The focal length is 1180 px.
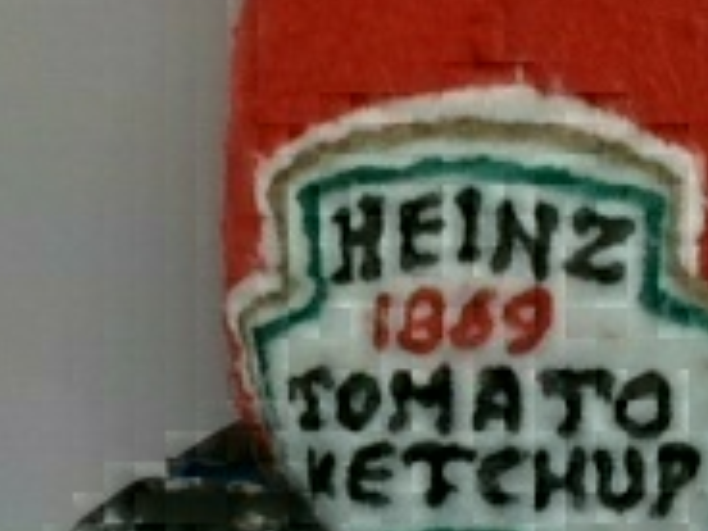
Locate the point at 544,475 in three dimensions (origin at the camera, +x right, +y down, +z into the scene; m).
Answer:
(0.021, 0.023, 0.132)

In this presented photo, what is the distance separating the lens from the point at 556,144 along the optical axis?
130mm

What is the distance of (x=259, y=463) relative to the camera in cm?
13.4

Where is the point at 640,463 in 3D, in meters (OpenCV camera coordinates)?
(0.031, 0.021, 0.132)

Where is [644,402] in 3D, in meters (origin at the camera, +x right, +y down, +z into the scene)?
(0.031, 0.015, 0.132)

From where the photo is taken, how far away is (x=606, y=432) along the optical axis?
5.19 inches

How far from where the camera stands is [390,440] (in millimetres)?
131

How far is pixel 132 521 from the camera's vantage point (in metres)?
0.121

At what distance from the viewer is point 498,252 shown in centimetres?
13.1

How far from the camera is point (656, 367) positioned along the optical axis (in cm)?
13.2

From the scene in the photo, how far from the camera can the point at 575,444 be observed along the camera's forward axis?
0.132 m

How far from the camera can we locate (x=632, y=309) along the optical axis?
0.132 metres
